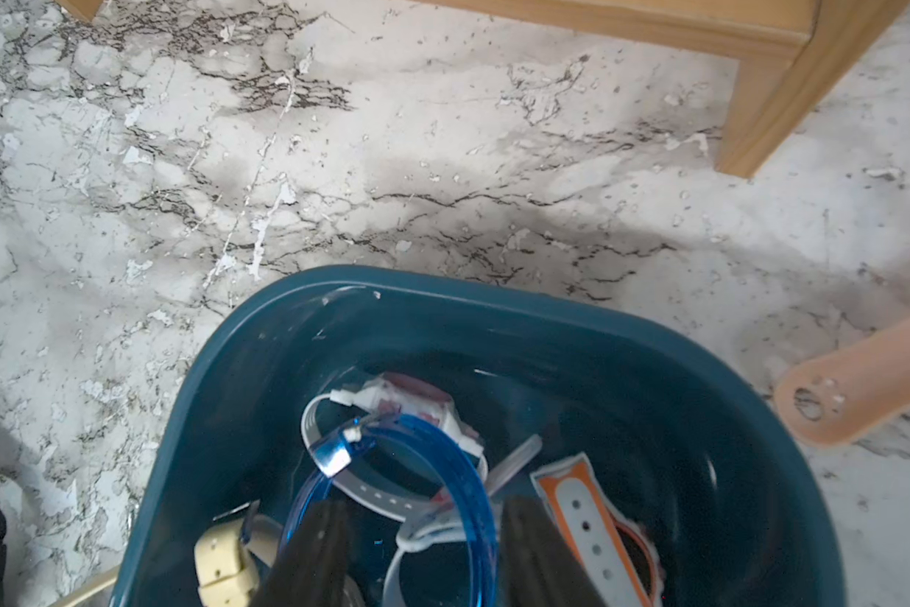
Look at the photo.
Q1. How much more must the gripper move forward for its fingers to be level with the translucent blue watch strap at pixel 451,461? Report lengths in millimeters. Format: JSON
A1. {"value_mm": 43}

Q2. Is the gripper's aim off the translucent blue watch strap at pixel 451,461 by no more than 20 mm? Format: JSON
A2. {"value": false}

